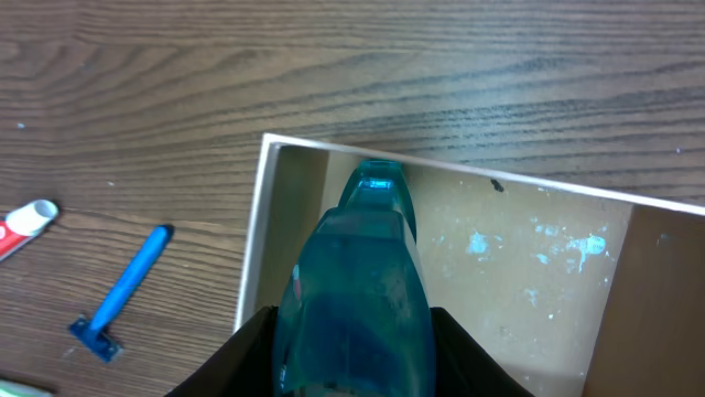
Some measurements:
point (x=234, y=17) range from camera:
236 mm
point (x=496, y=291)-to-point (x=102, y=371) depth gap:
54 mm
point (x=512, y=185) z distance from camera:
215 mm
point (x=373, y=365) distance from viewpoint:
65 mm
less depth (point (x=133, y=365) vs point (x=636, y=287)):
Point (x=636, y=287)
